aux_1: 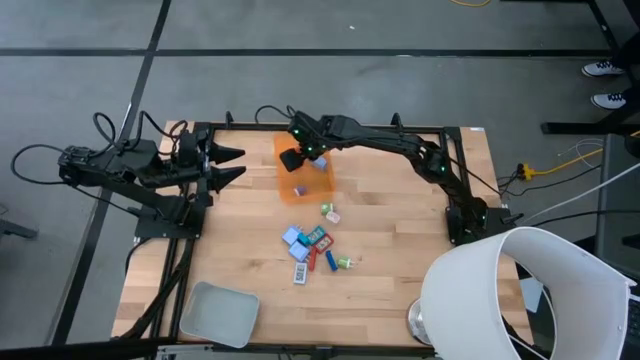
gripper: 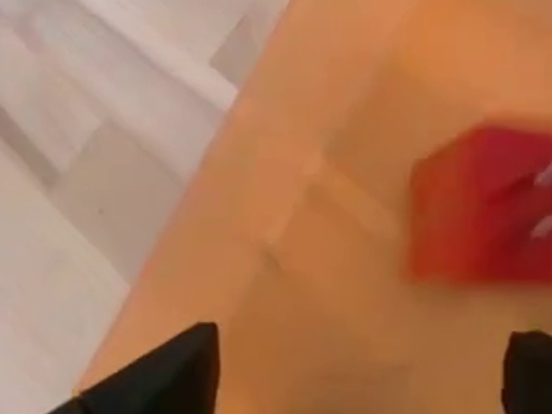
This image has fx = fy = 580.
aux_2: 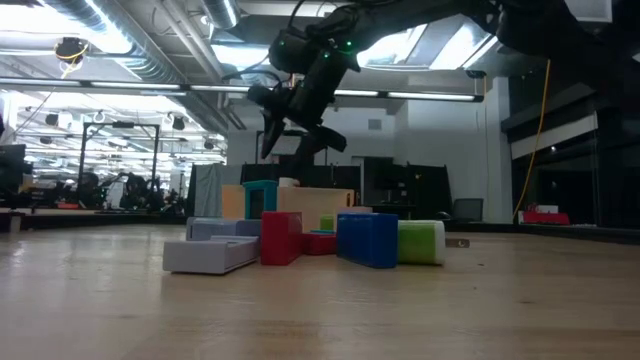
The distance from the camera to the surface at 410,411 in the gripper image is 21 centimetres.
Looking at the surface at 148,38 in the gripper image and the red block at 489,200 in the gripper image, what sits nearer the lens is the red block at 489,200 in the gripper image.
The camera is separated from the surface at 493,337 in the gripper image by 20 centimetres.
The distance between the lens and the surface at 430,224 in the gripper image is 20 centimetres.
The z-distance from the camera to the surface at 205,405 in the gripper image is 9 centimetres.
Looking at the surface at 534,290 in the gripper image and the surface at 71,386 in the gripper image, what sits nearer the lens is the surface at 534,290 in the gripper image.
